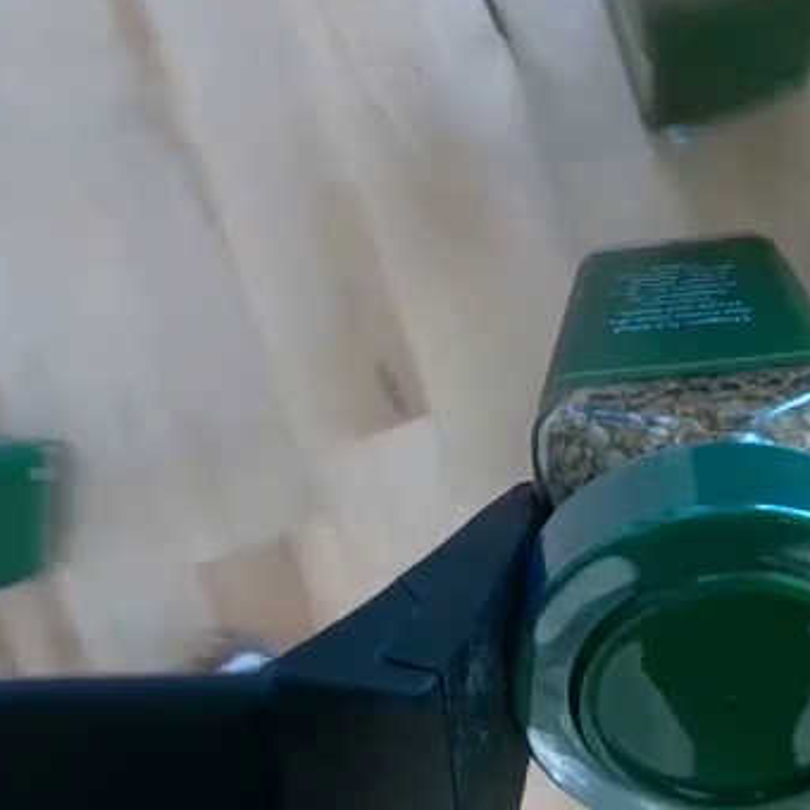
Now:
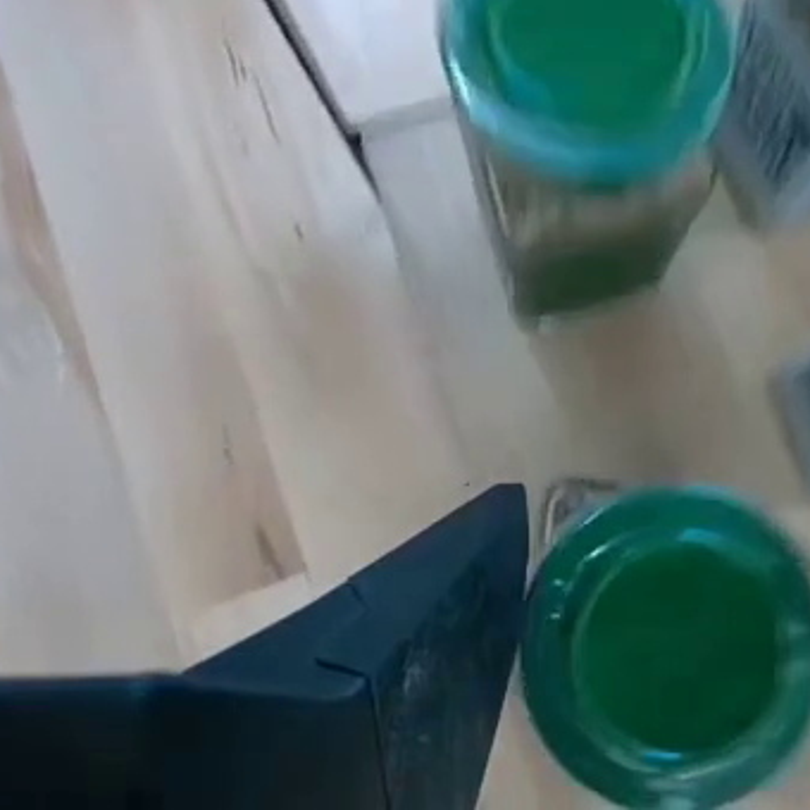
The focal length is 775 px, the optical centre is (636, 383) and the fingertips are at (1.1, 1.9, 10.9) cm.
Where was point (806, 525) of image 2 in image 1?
out of view
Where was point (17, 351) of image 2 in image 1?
[149, 198]
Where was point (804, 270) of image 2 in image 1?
out of view
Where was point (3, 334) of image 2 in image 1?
[136, 176]
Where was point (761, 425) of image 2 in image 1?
out of view
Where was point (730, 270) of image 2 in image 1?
out of view
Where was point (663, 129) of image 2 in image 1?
out of view
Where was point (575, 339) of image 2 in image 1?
[712, 151]
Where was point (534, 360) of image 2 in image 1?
[665, 177]
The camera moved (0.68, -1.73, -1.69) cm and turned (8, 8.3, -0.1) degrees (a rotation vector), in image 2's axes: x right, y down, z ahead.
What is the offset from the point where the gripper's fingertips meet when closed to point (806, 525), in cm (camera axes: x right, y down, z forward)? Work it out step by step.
In image 1: out of view, so can't triangulate
Depth ~ 21.7 cm
Right of the camera = (x - centre x) * depth / focal length = (806 - 636) * 21.7 / 775 = 4.8 cm
Down from the camera = (y - centre y) * depth / focal length = (525 - 383) * 21.7 / 775 = 4.0 cm
From the fingertips = (right, down, depth) - fingertips = (4.8, 4.0, 21.7) - (1.1, 1.9, 10.9) = (3.7, 2.1, 10.8) cm
Between the fingers? no
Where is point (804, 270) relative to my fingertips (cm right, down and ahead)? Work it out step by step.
In image 1: out of view, so can't triangulate
Depth ~ 22.7 cm
Right of the camera = (x - centre x) * depth / focal length = (804 - 636) * 22.7 / 775 = 4.9 cm
Down from the camera = (y - centre y) * depth / focal length = (270 - 383) * 22.7 / 775 = -3.3 cm
From the fingertips = (right, down, depth) - fingertips = (4.9, -3.3, 22.7) - (1.1, 1.9, 10.9) = (3.8, -5.2, 11.8) cm
Between the fingers? no
